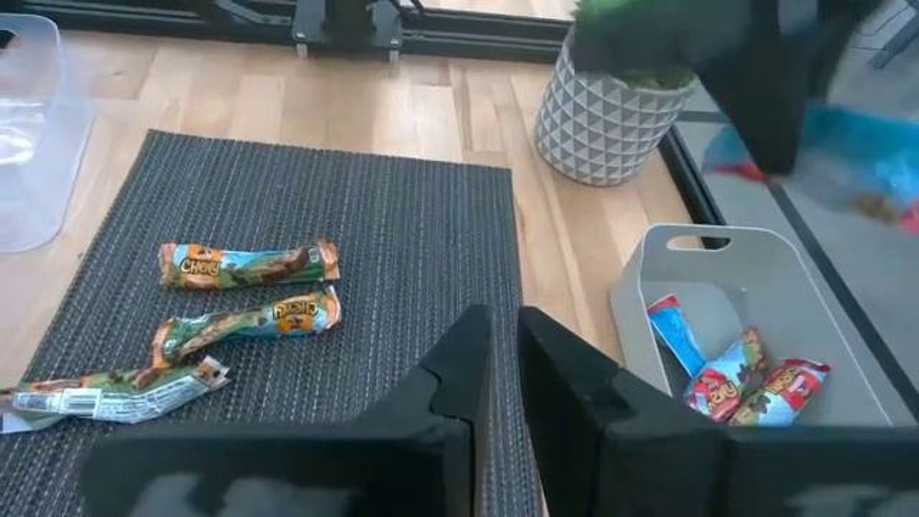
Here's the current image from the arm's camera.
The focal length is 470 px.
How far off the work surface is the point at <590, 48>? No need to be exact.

about 25 centimeters

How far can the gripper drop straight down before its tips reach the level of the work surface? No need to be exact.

about 25 centimeters

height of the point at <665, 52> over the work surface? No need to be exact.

about 27 centimeters

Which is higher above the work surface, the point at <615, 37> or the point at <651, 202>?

the point at <615, 37>

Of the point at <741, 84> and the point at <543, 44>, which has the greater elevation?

the point at <741, 84>

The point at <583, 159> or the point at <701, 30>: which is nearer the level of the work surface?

the point at <583, 159>

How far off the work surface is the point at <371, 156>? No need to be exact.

about 0 centimeters

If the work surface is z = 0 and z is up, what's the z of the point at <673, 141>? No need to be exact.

about 2 centimeters

